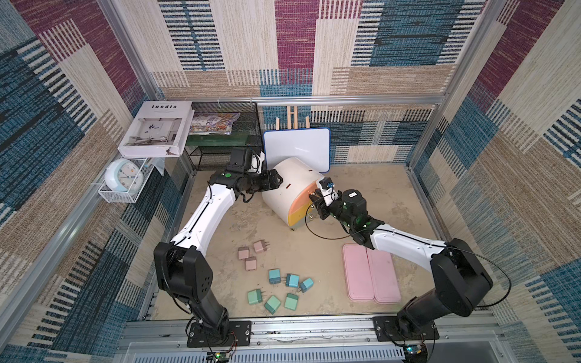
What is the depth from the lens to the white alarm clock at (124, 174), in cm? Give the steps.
Opposite edges: (124, 158), (124, 191)
Real span ~ 9.4 cm
Span in the image = 191 - 158 = 33 px
Focal length ~ 230 px
Depth = focal length * real span / span in the image = 230 * 9.4 / 33 = 65.5 cm
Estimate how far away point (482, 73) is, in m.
0.797
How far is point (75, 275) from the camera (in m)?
0.599
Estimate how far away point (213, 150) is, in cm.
117.3
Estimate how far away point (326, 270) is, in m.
0.877
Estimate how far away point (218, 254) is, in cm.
93.7
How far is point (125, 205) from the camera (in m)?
0.777
